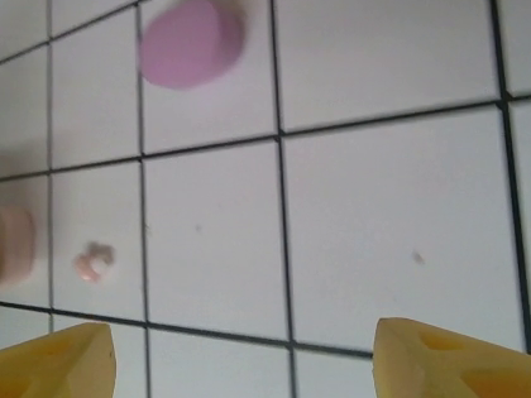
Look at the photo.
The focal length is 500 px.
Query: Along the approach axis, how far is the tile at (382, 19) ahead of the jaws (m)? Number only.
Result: 0.155
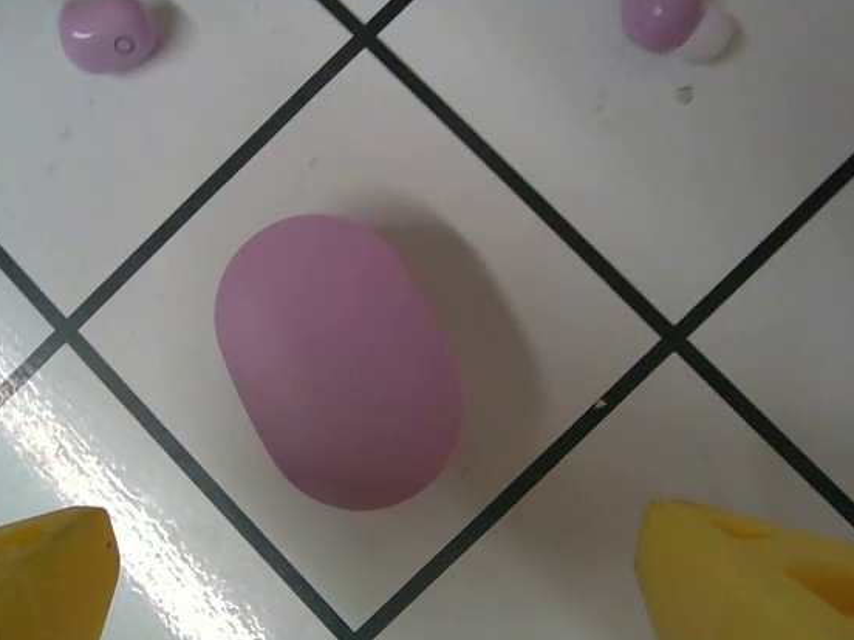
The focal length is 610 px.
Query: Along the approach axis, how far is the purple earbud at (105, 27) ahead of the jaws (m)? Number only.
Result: 0.082
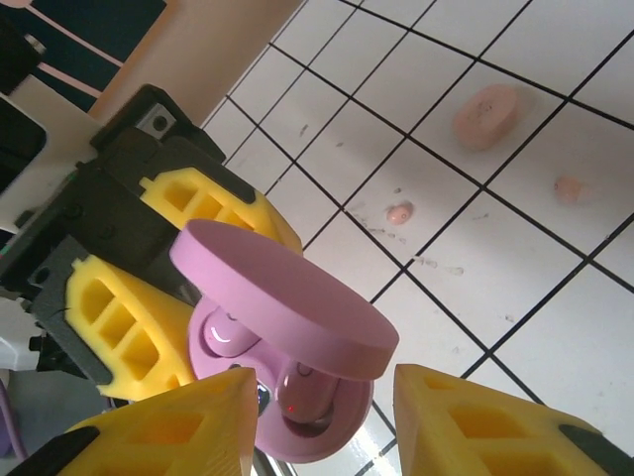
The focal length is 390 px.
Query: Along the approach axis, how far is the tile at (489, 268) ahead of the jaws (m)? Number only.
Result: 0.209
